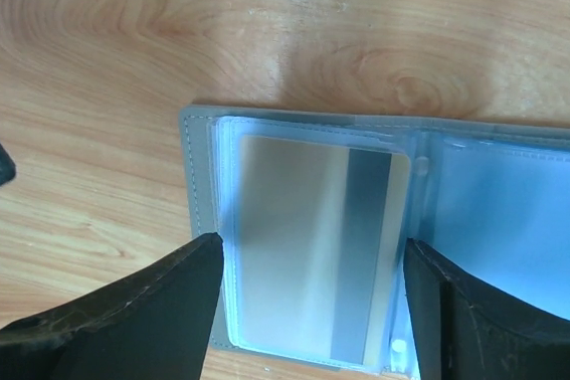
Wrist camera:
Prompt: Straight-line distance, gripper fingertips to the card holder at x=547, y=206? Answer in centimetres. Format: JSON
Response: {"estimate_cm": 7.5}

